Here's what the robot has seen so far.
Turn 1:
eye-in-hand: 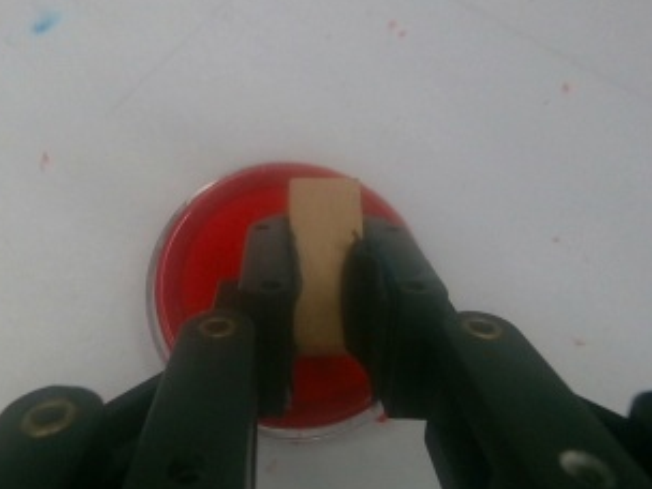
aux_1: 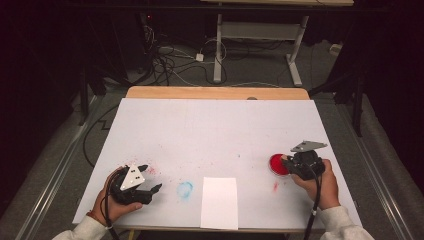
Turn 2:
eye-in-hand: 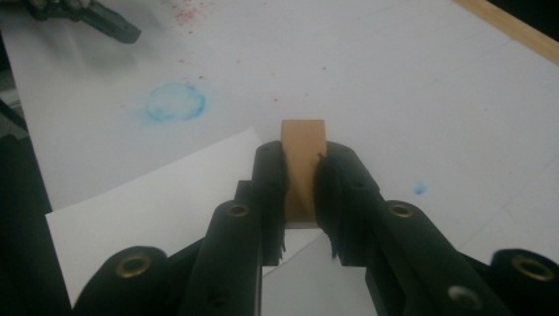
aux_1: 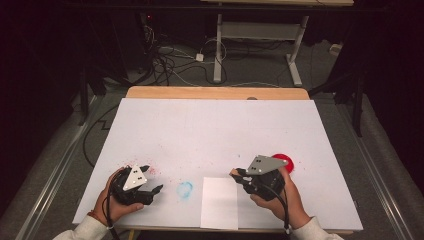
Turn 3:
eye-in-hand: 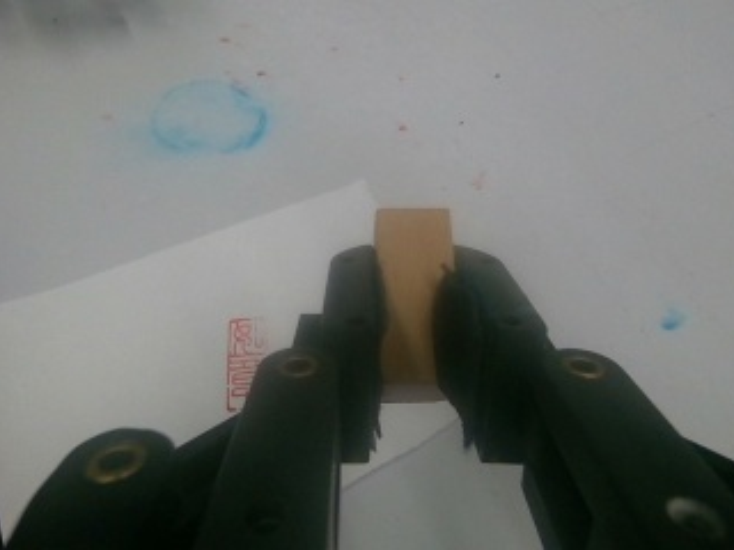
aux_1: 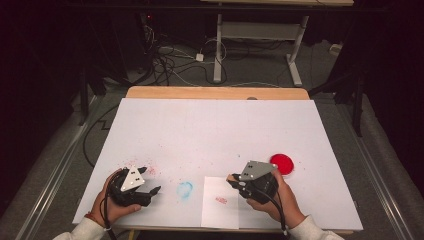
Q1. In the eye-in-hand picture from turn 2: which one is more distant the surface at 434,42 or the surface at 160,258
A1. the surface at 434,42

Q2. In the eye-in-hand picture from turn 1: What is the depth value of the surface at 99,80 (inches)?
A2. 6.3 inches

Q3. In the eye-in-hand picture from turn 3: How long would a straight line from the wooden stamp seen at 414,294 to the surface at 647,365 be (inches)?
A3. 5.2 inches

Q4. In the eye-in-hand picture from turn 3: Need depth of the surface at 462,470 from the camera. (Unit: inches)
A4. 6.2 inches

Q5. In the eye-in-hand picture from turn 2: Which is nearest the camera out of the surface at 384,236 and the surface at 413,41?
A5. the surface at 384,236

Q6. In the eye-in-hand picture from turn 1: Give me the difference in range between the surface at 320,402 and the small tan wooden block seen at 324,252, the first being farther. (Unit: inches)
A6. 0.9 inches

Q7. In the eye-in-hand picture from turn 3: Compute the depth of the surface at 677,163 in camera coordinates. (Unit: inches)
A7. 9.4 inches

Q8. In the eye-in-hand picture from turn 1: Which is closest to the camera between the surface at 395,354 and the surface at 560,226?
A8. the surface at 395,354

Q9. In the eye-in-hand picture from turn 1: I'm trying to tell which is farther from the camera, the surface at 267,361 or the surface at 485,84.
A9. the surface at 485,84

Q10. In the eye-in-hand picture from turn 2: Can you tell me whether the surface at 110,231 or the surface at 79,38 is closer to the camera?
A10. the surface at 110,231

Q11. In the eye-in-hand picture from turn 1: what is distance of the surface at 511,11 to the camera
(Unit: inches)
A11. 8.3 inches

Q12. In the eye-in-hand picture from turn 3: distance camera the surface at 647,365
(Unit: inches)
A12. 7.2 inches

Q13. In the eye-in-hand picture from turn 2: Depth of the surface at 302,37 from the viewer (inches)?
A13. 12.1 inches

